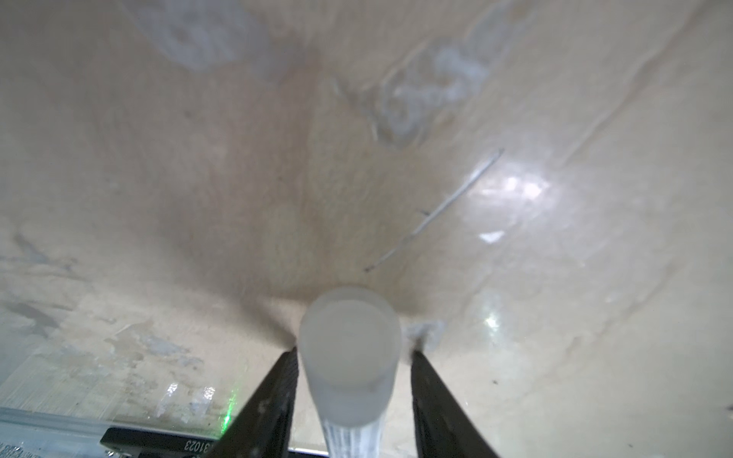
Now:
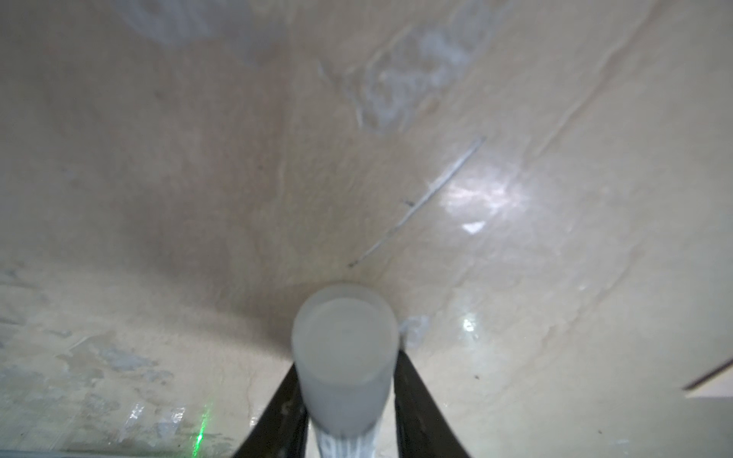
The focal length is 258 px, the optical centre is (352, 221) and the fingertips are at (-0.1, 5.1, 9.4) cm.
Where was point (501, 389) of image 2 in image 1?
[521, 395]
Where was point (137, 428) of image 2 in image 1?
[173, 406]
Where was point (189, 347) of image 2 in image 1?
[217, 338]
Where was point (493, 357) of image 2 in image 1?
[512, 364]
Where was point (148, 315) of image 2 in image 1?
[181, 308]
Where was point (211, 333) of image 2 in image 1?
[236, 326]
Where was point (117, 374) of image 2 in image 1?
[155, 358]
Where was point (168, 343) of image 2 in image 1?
[198, 333]
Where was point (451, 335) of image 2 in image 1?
[468, 340]
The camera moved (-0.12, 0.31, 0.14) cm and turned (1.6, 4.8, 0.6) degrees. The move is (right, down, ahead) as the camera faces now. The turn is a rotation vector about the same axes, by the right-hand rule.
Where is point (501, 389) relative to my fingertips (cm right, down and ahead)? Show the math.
Match in image 1: (521, 395)
Lens distortion: small
Corrected for the turn = (521, 395) rotated by (-1.6, -4.8, -0.6) degrees = (496, 395)
Parallax in y = 395 − 389 = 6 px, too small to triangulate
Depth ≈ 10.3 cm
Right of the camera ≈ 6.0 cm
Down from the camera ≈ 6.3 cm
Offset = (right, down, depth) − fingertips = (6.0, 6.3, 10.3) − (-0.1, 5.1, 9.4) = (6.1, 1.2, 0.9) cm
Between the fingers? no
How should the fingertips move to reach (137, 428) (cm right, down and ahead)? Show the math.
Match in image 1: (173, 406)
Lens distortion: small
Corrected for the turn = (173, 406) rotated by (-1.6, -4.8, -0.6) degrees = (137, 432)
Parallax in y = 432 − 428 = 4 px, too small to triangulate
Depth ≈ 14.8 cm
Right of the camera ≈ -12.3 cm
Down from the camera ≈ 11.2 cm
Offset = (right, down, depth) − fingertips = (-12.3, 11.2, 14.8) − (-0.1, 5.1, 9.4) = (-12.2, 6.1, 5.4) cm
Between the fingers? no
